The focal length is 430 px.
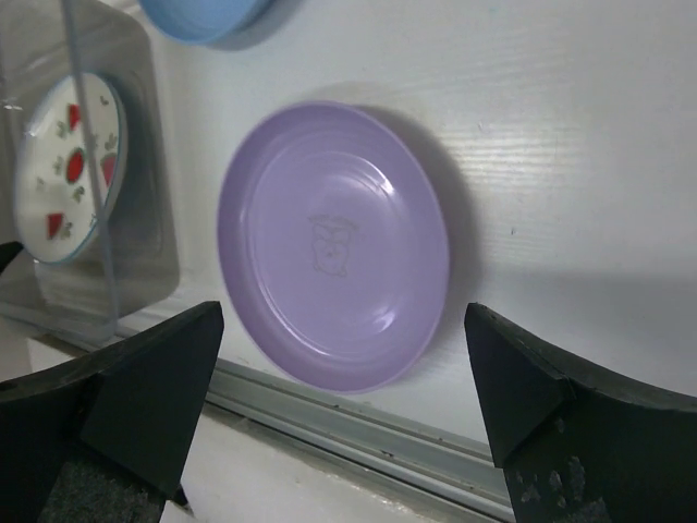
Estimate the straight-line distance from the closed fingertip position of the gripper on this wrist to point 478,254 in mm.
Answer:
131

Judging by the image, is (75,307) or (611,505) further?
(75,307)

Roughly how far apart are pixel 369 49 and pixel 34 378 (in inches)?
10.10

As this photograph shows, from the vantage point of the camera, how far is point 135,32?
405 mm

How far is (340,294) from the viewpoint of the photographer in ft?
1.041

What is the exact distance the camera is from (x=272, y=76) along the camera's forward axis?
321mm

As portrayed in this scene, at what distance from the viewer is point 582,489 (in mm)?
72

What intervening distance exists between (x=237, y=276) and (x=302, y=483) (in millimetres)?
187

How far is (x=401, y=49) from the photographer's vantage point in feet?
0.852

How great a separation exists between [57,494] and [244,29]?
0.336 metres

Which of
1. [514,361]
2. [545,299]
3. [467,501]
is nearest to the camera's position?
[514,361]

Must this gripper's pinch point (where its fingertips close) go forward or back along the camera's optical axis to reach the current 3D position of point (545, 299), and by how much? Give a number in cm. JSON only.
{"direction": "forward", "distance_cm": 8.6}

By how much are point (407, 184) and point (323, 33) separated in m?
0.121

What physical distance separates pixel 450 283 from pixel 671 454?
21.5cm

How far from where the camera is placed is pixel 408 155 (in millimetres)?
247

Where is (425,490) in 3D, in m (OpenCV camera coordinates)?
(0.049, 0.171, 0.313)

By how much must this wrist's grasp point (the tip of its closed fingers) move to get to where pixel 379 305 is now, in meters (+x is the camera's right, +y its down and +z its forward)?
(0.021, 0.014, 0.150)

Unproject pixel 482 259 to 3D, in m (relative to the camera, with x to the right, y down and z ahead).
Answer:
(0.074, 0.001, 0.252)

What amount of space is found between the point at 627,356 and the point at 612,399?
180 millimetres

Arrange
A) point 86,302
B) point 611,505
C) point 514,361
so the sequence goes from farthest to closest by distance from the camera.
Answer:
point 86,302
point 514,361
point 611,505

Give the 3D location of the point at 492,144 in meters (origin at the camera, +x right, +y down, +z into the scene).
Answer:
(0.075, -0.064, 0.238)

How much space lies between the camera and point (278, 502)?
0.390 m

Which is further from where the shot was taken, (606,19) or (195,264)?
(195,264)

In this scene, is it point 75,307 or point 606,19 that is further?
point 75,307

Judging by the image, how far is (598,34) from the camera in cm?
20.2

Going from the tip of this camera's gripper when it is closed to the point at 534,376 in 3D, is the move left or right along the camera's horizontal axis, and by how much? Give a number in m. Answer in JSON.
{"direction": "right", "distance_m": 0.044}

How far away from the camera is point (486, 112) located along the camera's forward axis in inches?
9.34
